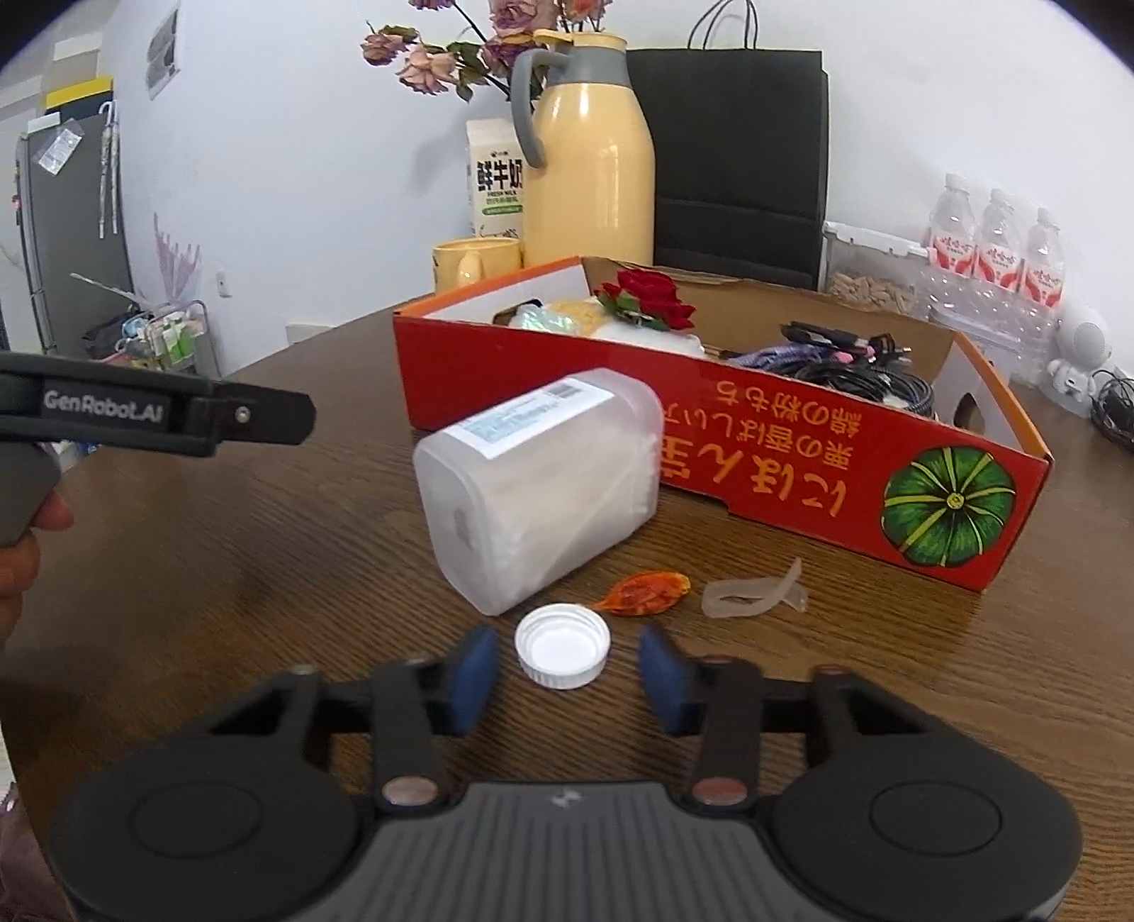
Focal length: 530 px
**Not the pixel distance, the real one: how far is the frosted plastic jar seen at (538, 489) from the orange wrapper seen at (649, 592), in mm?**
55 mm.

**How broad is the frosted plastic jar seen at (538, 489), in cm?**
9.3 cm.

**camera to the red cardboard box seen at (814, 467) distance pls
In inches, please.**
7.9 in.

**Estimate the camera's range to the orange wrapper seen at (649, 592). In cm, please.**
18.3 cm.

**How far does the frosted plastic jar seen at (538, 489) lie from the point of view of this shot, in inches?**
6.6 in.

